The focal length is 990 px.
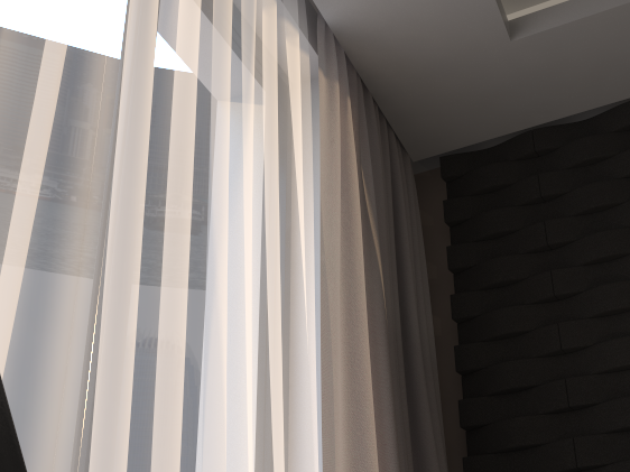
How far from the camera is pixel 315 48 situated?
3.33m

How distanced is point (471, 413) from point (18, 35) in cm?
225

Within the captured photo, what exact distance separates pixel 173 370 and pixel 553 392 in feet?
5.93

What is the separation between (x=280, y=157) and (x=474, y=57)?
0.97 meters

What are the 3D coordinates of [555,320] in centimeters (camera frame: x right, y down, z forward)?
(85, 30, 344)

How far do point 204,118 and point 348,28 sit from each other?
108cm

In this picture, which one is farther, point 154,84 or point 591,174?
point 591,174

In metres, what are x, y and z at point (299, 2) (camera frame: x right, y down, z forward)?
(-0.05, -0.73, 3.09)

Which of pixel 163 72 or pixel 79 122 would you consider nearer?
pixel 79 122

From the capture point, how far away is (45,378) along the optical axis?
1.57 meters

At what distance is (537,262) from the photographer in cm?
355

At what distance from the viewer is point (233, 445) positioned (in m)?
2.15

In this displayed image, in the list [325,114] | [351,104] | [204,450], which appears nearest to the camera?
[204,450]

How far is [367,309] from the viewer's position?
2986 millimetres

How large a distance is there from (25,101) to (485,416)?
2.24 metres

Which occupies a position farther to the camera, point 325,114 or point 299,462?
point 325,114

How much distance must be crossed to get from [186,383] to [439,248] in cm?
199

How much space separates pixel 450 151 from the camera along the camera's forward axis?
401 centimetres

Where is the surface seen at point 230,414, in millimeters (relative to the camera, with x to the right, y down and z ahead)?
(-177, 378, 2177)

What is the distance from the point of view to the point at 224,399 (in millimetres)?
2045

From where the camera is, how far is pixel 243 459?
84.8 inches

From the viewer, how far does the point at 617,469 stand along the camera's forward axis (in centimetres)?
310

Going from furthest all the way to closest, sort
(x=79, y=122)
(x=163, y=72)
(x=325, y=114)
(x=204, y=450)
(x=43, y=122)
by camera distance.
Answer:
(x=325, y=114), (x=163, y=72), (x=204, y=450), (x=79, y=122), (x=43, y=122)
